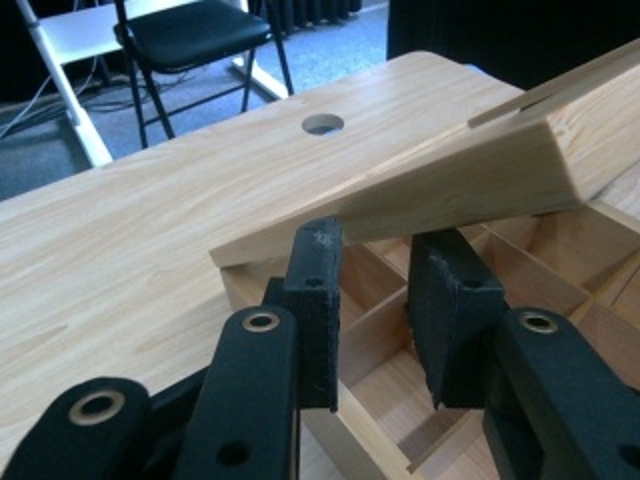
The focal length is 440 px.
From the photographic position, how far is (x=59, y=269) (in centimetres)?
36.7

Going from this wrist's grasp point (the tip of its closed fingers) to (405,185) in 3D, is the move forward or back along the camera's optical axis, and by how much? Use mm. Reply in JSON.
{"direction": "back", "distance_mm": 25}

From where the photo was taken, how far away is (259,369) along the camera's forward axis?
0.061 meters

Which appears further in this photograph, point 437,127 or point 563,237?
point 437,127

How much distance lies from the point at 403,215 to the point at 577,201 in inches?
1.40

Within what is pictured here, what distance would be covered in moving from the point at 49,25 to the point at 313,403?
72.53 inches

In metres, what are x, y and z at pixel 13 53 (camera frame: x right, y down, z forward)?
(-1.216, -0.742, 1.751)

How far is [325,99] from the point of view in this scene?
0.558m

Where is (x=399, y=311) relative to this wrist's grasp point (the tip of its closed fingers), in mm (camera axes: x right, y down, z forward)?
(33, 34, 138)

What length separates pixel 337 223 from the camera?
0.104 m

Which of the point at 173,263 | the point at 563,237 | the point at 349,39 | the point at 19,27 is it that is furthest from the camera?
the point at 349,39

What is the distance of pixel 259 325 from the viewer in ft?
0.241

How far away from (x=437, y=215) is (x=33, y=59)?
87.13 inches

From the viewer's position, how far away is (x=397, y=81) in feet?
1.917

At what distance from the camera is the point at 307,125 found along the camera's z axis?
0.526 meters

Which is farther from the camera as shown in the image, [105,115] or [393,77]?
[105,115]

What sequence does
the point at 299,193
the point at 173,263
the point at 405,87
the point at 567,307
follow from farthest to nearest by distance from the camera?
1. the point at 405,87
2. the point at 299,193
3. the point at 173,263
4. the point at 567,307

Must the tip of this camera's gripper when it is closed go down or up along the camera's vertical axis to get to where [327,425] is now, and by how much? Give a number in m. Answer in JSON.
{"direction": "down", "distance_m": 0.084}

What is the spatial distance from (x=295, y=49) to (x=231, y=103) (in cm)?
60.0

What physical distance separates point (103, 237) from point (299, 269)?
36.3cm

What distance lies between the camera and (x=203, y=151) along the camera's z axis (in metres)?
0.483

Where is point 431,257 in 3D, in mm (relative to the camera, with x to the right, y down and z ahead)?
(22, 3, 87)

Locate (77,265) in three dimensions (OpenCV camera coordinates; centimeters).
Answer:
(-20.3, 2.1, 36.9)

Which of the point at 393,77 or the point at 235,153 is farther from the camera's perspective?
the point at 393,77

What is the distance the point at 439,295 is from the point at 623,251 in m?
0.260

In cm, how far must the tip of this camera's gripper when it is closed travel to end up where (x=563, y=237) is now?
25.2

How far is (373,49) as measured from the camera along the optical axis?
2.139m
